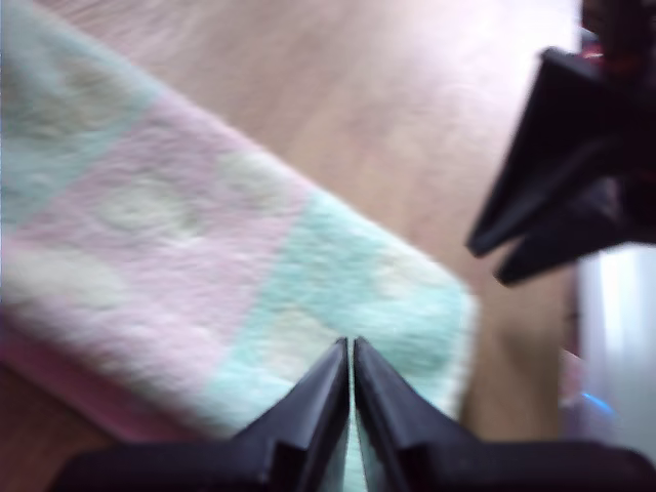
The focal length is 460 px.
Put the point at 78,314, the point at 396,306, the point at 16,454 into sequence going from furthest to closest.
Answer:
the point at 396,306
the point at 78,314
the point at 16,454

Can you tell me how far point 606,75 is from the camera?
0.531 feet

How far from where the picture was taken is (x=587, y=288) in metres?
0.28

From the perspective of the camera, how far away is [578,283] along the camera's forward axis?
27.8cm

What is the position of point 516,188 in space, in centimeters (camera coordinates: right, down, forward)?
(7.6, -2.7, 19.6)

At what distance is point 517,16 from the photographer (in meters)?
0.45

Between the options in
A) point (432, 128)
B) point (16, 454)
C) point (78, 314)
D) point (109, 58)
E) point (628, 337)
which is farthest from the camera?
point (432, 128)

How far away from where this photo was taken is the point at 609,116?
0.17m

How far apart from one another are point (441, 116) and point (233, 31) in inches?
5.60

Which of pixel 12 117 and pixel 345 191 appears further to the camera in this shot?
pixel 345 191

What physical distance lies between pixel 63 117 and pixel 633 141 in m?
0.22

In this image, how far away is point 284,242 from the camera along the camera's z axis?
19.5 cm

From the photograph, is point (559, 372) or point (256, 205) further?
point (559, 372)

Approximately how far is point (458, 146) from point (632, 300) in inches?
5.53

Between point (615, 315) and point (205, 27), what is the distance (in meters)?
0.29

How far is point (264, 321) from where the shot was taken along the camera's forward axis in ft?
0.58

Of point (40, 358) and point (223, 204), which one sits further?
point (223, 204)

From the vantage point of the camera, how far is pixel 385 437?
0.08 metres

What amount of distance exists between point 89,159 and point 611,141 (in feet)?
0.65

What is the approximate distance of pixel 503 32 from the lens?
41.8cm

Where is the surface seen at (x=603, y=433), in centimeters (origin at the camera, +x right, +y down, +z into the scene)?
(12.9, 8.8, 22.5)

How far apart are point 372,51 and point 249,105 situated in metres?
0.12

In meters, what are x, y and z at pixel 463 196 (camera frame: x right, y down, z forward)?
(0.077, -0.033, 0.277)
